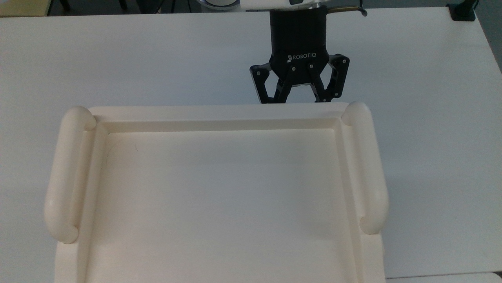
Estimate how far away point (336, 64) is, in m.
0.50
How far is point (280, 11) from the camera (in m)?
0.48
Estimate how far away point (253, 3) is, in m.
0.40
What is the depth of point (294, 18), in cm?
43.5
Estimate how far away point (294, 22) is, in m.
0.44
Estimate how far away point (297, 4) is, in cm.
43.4
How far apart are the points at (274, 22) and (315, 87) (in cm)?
10.6
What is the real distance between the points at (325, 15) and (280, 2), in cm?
9.5
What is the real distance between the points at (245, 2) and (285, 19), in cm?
6.0
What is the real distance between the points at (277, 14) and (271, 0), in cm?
5.9
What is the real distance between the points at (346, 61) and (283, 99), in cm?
10.3
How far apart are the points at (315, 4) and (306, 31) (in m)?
0.04
